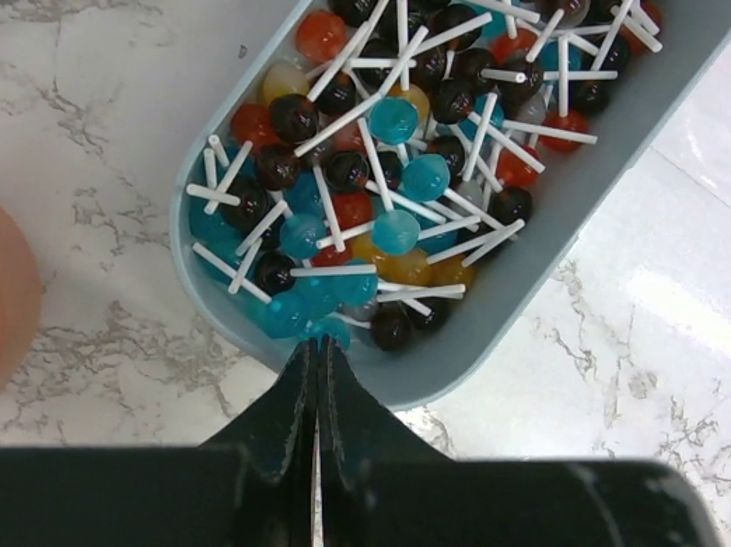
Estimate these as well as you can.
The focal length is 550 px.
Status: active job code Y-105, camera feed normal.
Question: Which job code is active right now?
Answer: Y-105

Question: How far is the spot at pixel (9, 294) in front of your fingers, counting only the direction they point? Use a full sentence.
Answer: Counting only the direction the gripper points, the spot at pixel (9, 294) is ahead of the jaw tips by 7 mm.

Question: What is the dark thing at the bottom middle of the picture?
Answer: A black gripper

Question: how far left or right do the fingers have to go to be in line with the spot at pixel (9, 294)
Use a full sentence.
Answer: The side-to-side move that centers the gripper on the spot at pixel (9, 294) is 80 mm left.

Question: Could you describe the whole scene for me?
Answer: A grey-blue container with rounded corners sits on a white marble-patterned surface, filled with small round lollipops on white sticks. The candies are blue, red, yellow, clear and very dark. A black gripper reaches in from the bottom, and part of a rounded peach-coloured object shows at the left edge.

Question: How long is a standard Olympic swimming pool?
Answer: A standard Olympic swimming pool is 50 metres long.

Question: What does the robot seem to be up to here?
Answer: It seems to be picking lollipops from a container, or getting ready to.

